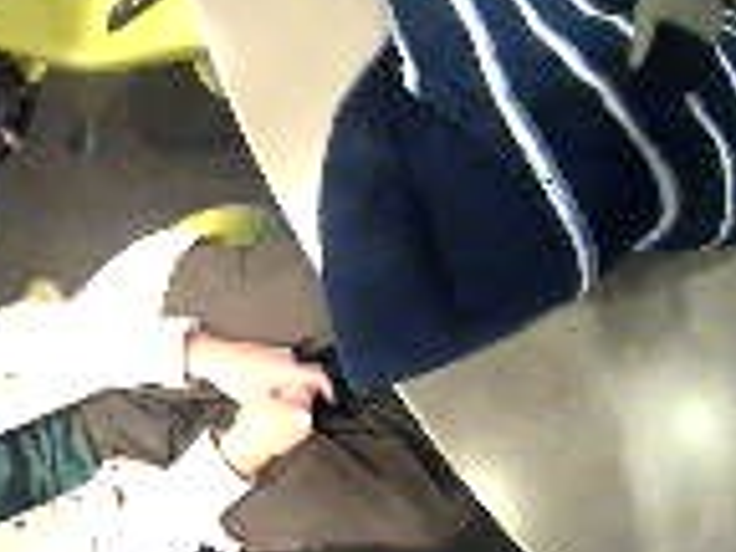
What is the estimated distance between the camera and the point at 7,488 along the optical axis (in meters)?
0.290

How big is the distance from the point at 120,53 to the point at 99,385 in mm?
601

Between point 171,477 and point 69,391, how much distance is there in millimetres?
176

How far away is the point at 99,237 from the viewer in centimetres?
117.2

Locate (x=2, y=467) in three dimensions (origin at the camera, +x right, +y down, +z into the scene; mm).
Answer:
(-459, 239, 296)

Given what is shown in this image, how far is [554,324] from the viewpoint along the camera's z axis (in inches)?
6.27

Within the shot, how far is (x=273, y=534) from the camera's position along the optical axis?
0.396 meters

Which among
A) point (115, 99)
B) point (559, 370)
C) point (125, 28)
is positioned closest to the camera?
point (559, 370)

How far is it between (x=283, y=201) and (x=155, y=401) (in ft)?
1.290

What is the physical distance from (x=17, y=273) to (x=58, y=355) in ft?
5.291

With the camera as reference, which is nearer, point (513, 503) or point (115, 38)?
point (513, 503)

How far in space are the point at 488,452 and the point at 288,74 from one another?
197mm

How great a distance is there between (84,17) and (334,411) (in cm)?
88.7

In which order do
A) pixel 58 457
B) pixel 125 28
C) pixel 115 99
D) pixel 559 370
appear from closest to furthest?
pixel 559 370
pixel 58 457
pixel 125 28
pixel 115 99

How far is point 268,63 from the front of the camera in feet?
0.598

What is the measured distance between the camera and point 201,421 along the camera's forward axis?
442mm

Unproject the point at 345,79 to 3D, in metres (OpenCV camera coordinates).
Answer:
(-0.006, -0.091, 0.175)

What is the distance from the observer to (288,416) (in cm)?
40.9

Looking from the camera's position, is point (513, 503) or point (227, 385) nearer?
point (513, 503)

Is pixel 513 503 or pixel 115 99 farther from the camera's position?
pixel 115 99

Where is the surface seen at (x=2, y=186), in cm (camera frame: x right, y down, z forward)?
(-170.7, -56.3, 132.0)

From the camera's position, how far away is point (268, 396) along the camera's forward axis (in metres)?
0.405

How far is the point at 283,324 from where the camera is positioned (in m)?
0.422
